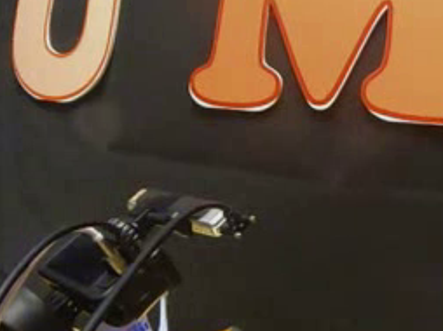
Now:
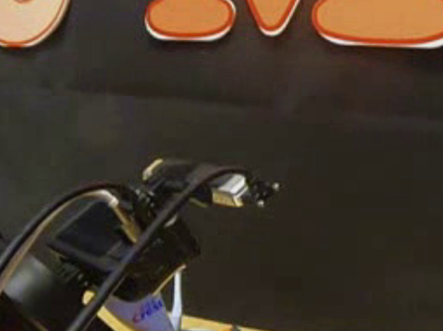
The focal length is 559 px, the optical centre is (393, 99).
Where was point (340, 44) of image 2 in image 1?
[390, 121]
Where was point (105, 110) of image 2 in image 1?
[147, 172]
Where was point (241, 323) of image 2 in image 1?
out of view
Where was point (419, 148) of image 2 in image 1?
out of view
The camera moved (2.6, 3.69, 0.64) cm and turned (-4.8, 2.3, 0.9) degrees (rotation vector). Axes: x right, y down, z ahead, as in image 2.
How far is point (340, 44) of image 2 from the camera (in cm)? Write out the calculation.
Match in image 1: (390, 121)
Lens distortion: too large to triangulate
Depth by eye ≈ 53.9 cm
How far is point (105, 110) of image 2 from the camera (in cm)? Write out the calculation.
Match in image 1: (147, 172)
Lens distortion: too large to triangulate
Depth by eye ≈ 61.0 cm
